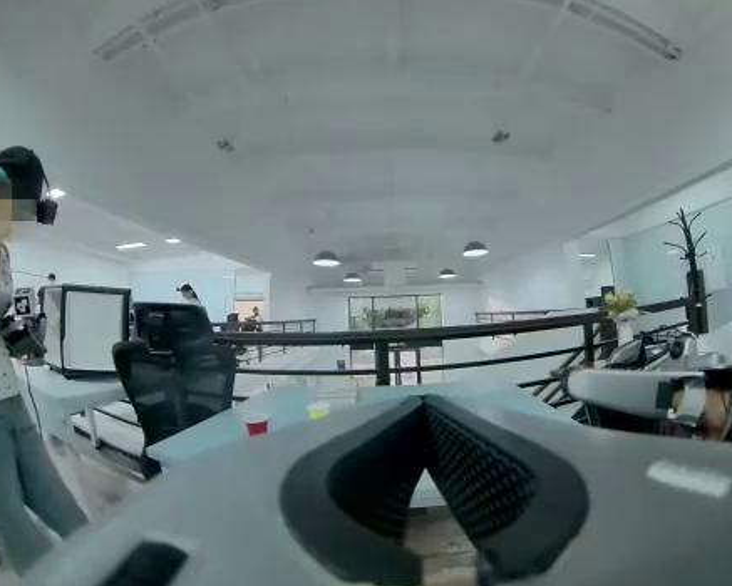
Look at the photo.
What's the distance between the red cup @ [257, 426] and pixel [273, 166]? Not visible? Then just say "absent". Answer: 4.38 metres.
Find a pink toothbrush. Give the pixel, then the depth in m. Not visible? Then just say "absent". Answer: absent
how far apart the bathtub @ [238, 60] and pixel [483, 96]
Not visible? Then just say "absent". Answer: absent
How far away from the viewer does pixel [454, 262] sit? Answer: 6.26 metres.
What's the z-distance of pixel [412, 81] from the camera? Answer: 2.28 metres.
